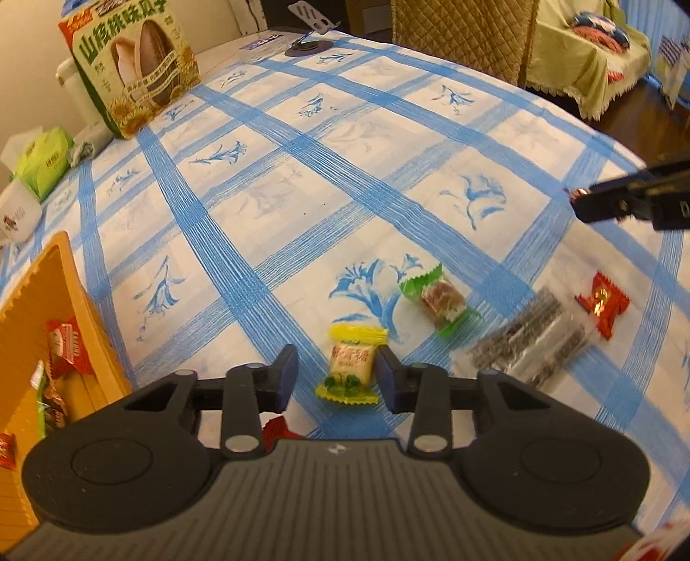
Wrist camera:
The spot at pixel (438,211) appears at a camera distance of twenty-two centimetres.
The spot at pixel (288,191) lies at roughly twenty-six centimetres from the camera.
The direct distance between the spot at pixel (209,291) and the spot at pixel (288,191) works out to ten centimetres.
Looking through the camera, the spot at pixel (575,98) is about one hundred seventeen centimetres away.
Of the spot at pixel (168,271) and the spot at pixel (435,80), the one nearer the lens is the spot at pixel (168,271).
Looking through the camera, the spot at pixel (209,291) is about twenty-two centimetres away.
